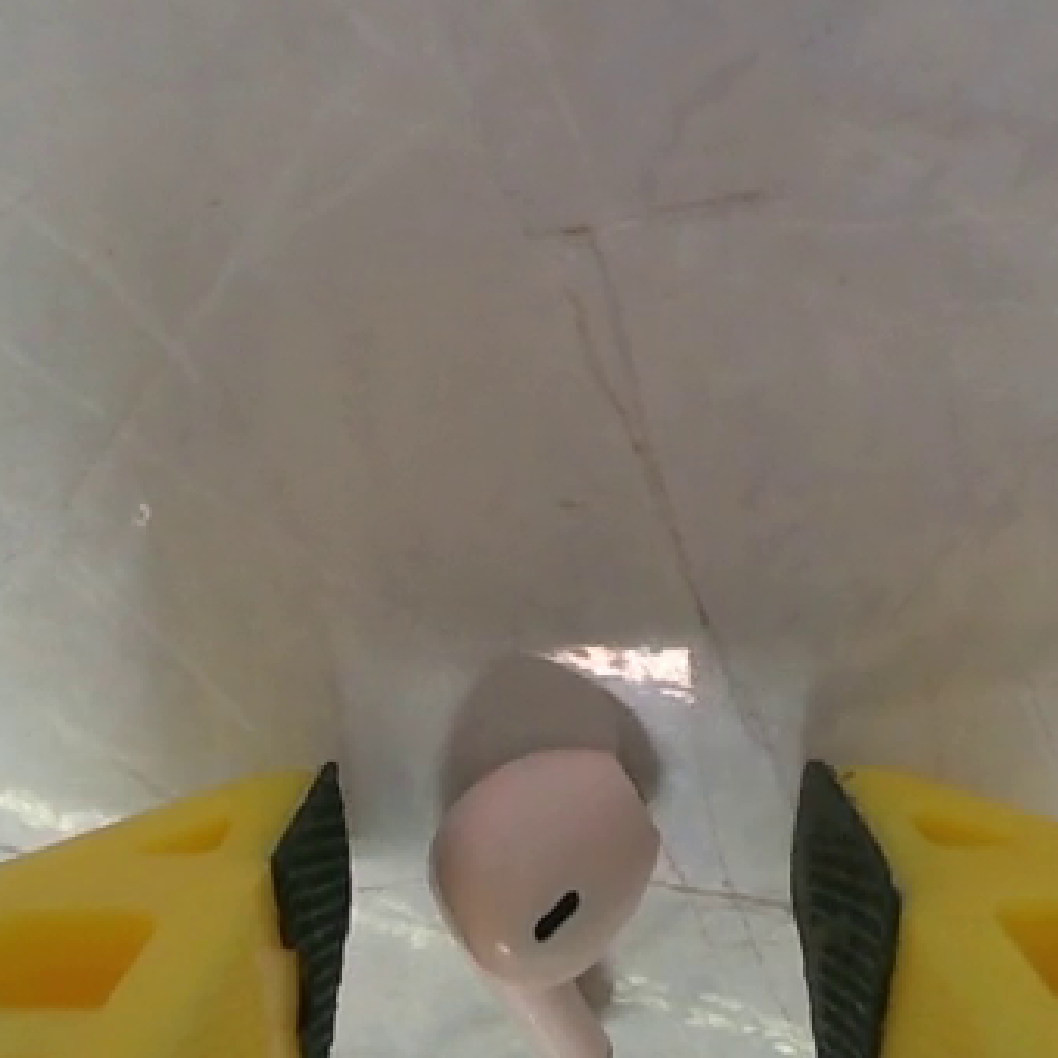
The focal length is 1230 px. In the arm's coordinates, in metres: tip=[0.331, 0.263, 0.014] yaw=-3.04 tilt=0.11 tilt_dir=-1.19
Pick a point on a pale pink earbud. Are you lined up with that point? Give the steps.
Pale pink earbud: at (546, 851)
Spot straight below the gripper: (568, 832)
Offset right in the picture ≈ -0.001 m
Offset up in the picture ≈ 0.005 m
Picture right, in the arm's axes = (cos(yaw), sin(yaw)) = (cos(-3.04), sin(-3.04)) = (-0.995, -0.101)
Picture up, in the arm's axes = (-sin(yaw), cos(yaw)) = (0.101, -0.995)
Move = offset right · picture right + offset up · picture up = -0.001 · (-0.995, -0.101) + 0.005 · (0.101, -0.995) = (0.002, -0.005) m
New position = tip + move = (0.331, 0.263) + (0.002, -0.005) = (0.333, 0.258) m
Length of the move = √(0.002² + (-0.005)²) = 0.005 m
Lined up (within 0.02 m)? 0.005 < 0.02, so yes
